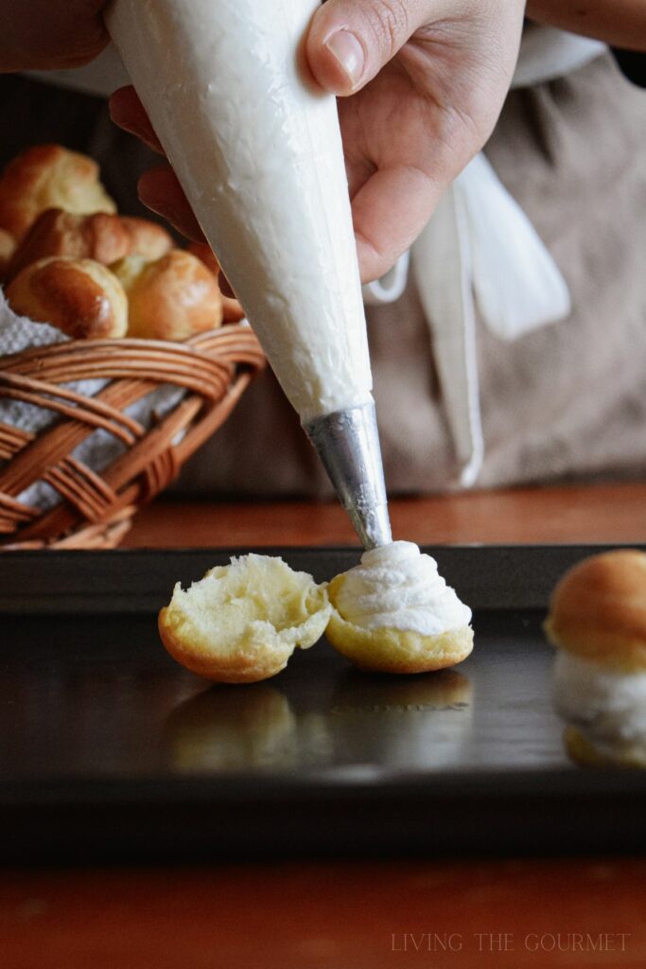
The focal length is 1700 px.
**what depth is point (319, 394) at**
About 48.4 cm.

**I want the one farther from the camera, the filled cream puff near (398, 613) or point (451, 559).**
That's point (451, 559).

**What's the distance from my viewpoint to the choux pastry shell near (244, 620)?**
Close to 49.7 cm.

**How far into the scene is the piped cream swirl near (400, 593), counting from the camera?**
It's about 49.3 cm away.

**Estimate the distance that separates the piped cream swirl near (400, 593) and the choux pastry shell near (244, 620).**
Somewhere around 4.6 cm.

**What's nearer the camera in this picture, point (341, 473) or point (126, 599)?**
Point (341, 473) is the nearer one.

